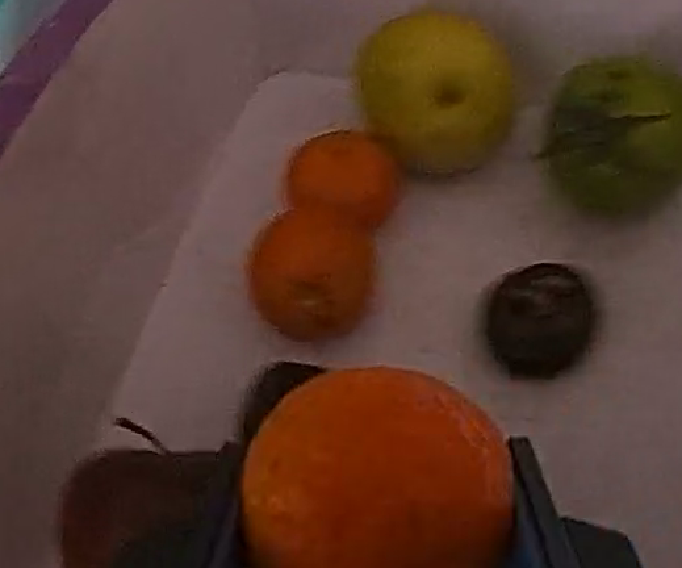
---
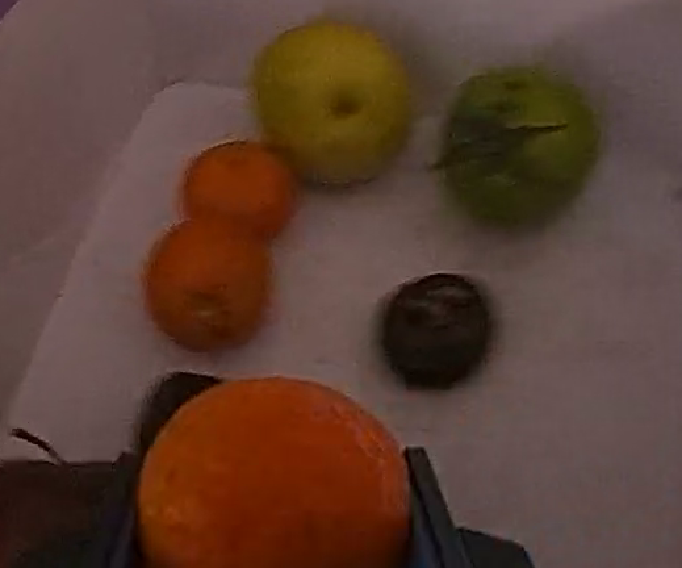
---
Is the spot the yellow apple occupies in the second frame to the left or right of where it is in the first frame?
left
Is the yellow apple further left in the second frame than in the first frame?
yes
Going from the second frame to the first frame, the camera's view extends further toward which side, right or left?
left
